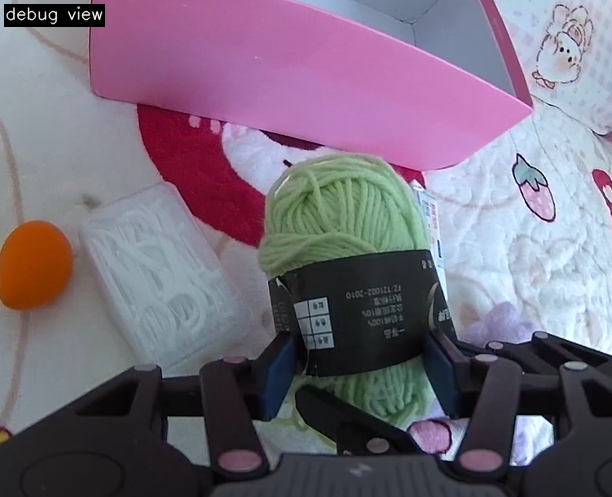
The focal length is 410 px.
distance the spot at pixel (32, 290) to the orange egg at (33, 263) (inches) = 0.5
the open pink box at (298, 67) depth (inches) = 8.5
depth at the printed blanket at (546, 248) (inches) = 14.2
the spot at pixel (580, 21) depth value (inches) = 15.9
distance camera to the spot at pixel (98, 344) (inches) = 7.2
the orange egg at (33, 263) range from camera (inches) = 6.3
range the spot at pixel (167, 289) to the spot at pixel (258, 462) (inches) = 5.4
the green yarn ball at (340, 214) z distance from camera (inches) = 5.9
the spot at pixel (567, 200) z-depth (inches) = 16.4
